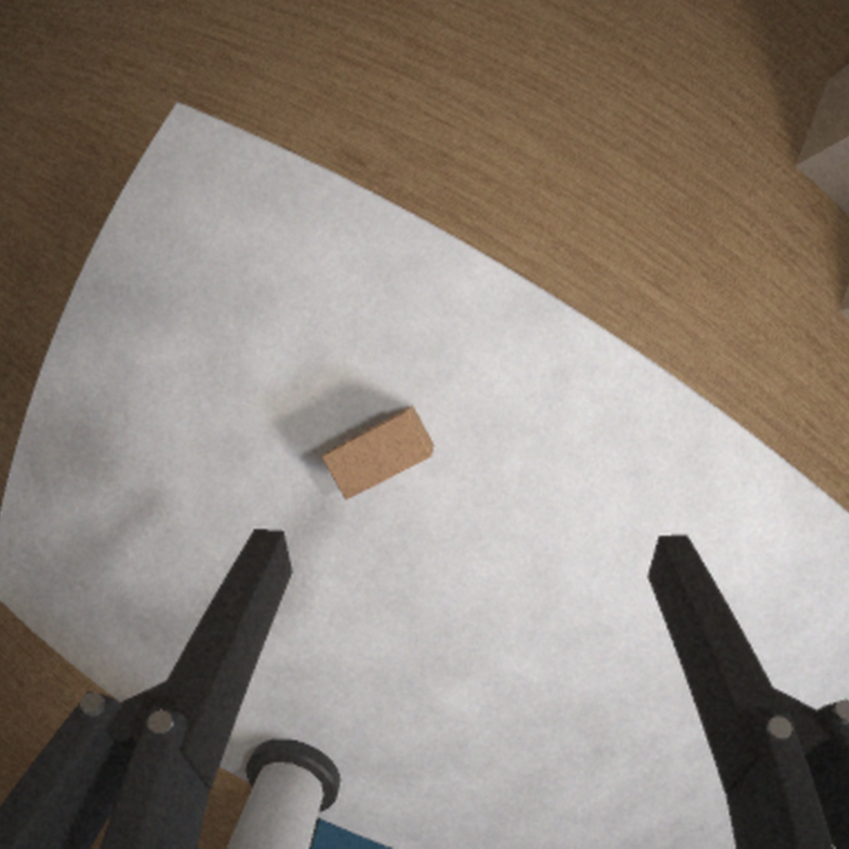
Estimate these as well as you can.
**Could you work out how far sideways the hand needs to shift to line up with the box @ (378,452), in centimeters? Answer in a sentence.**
Laterally, the box @ (378,452) lies away from the gripper tips by 5.5cm to the left.

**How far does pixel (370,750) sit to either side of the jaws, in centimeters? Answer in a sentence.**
Relative to the jaws, the side-to-side position of pixel (370,750) is 8.1cm to the left.

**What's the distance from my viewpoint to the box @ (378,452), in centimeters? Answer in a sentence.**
The z-distance from the camera to the box @ (378,452) is 32.9cm.

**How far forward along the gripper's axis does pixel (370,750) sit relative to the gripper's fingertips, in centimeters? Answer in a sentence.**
Along where the gripper points, the separation between its tips and pixel (370,750) is 14.4cm.

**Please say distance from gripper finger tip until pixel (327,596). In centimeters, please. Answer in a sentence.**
The separation between the fingertips and pixel (327,596) measures 30.7cm.

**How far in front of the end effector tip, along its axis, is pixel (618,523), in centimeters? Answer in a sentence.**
For the fingertips to be even with pixel (618,523), the arm must advance 22.2cm.

